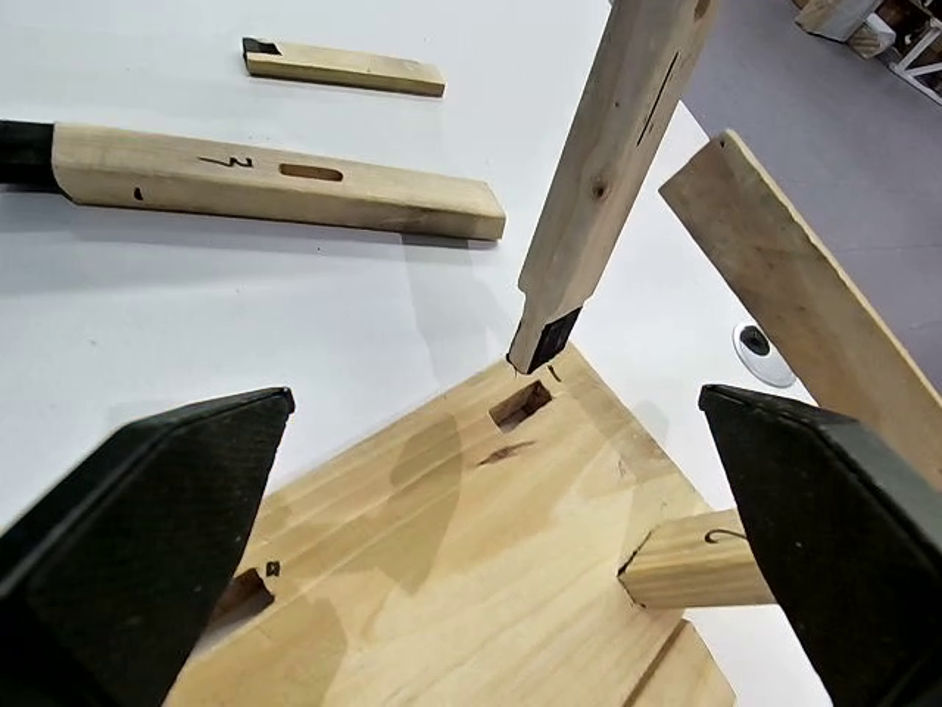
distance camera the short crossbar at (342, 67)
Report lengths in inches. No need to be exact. 13 inches.
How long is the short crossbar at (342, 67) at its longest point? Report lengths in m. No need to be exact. 0.14 metres.
